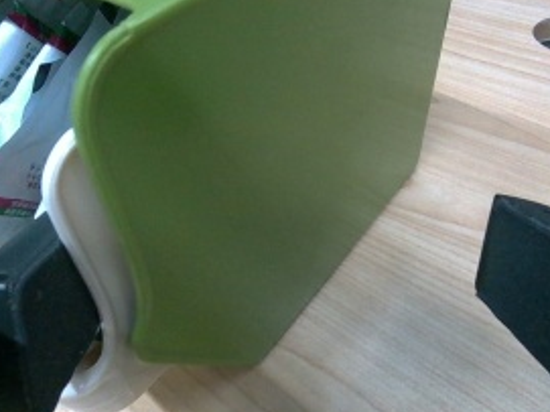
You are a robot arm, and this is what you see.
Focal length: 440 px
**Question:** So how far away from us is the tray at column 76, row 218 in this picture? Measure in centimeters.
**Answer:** approx. 7 centimeters

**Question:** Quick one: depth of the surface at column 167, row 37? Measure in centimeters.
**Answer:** approx. 6 centimeters

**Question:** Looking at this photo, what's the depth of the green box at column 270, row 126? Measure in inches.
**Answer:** approx. 4 inches

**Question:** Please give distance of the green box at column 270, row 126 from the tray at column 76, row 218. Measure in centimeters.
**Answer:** approx. 4 centimeters

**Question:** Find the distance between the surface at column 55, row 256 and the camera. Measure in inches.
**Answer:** approx. 3 inches

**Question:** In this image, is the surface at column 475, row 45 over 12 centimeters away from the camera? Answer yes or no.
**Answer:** yes

